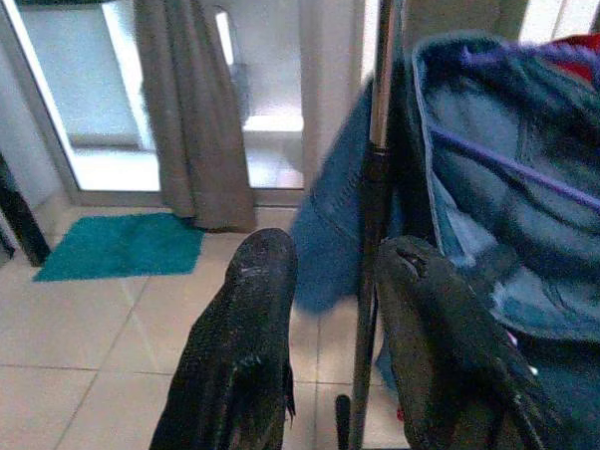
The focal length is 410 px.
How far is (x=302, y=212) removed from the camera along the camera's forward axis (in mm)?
456

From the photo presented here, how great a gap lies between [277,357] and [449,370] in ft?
0.087

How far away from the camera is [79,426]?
865 mm

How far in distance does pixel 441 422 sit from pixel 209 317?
0.137 feet

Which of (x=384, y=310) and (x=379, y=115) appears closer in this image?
(x=384, y=310)

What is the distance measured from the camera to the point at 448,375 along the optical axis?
62 millimetres

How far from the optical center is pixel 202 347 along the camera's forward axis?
0.212 feet

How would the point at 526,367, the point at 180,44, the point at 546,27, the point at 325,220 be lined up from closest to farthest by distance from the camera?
the point at 526,367 < the point at 325,220 < the point at 546,27 < the point at 180,44

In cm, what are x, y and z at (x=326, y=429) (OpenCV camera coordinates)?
(5.6, 42.9, 85.1)

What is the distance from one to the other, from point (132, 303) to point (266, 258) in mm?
1150

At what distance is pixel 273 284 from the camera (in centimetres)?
7.5

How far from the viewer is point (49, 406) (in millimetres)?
899

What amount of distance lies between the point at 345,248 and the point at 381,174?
0.373ft

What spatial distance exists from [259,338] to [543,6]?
0.907 metres

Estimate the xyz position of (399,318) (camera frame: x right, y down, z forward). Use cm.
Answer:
(2.0, 1.9, 8.1)

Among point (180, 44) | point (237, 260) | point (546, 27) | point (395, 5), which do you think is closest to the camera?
point (237, 260)

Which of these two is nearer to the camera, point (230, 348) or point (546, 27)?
point (230, 348)

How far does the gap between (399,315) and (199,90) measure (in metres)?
1.070

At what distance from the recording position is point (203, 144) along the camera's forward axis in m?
1.129

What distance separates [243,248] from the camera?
0.088 meters

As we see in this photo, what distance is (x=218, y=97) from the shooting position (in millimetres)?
1063

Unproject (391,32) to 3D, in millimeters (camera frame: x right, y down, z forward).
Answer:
(67, -142, 295)

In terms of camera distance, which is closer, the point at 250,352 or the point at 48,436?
the point at 250,352
